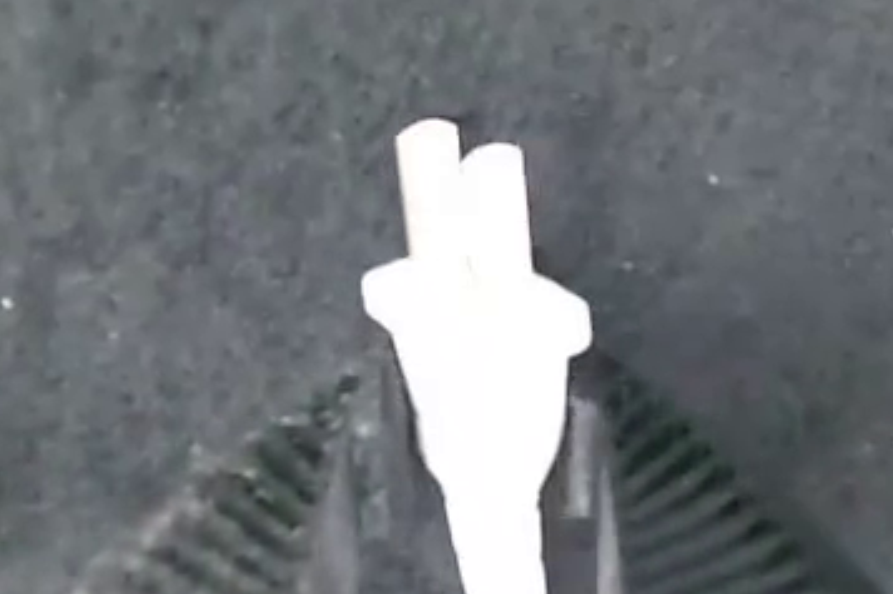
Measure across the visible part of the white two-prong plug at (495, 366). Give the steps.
Real span: about 1.9 cm
Edges: (410, 397), (589, 334)
Apparent span = sqrt((589 - 410)^2 + (397 - 334)^2) = 190 px
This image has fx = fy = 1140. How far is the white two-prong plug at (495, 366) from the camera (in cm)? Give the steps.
Distance from the camera = focal length * real span / apparent span = 1140 * 1.9 / 190 = 11.4 cm
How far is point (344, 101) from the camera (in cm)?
11.0
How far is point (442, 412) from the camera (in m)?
0.12
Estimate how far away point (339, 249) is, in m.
0.12
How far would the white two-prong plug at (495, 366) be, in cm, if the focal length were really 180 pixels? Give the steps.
Distance from the camera = focal length * real span / apparent span = 180 * 1.9 / 190 = 1.8 cm
